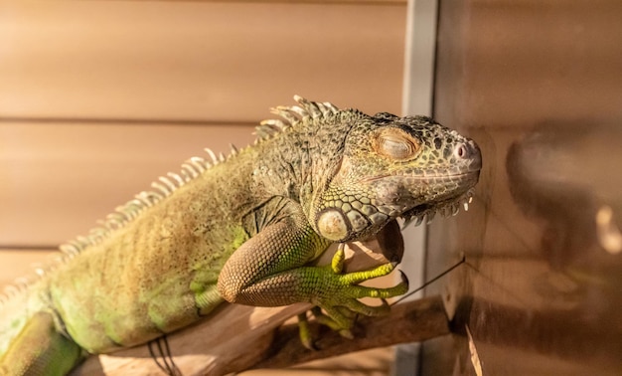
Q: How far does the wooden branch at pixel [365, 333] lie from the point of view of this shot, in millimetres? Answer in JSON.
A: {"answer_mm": 395}
